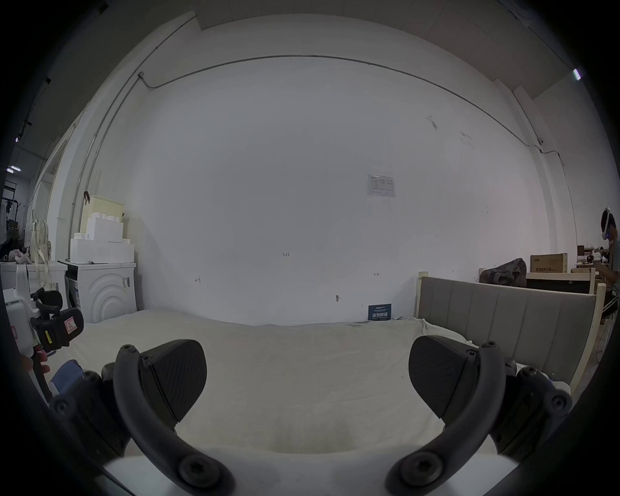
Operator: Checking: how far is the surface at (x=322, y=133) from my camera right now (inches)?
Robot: That's 48.5 in.
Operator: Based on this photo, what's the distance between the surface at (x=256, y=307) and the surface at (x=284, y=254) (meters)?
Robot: My estimate is 0.404 m.
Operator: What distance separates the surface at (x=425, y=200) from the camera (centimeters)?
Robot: It's about 124.3 cm away.
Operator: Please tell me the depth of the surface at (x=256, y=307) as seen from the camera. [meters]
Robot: 1.141 m, roughly.
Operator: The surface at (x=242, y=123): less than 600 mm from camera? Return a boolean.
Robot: false
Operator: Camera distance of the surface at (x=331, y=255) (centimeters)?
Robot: I'd say 118.6 cm.
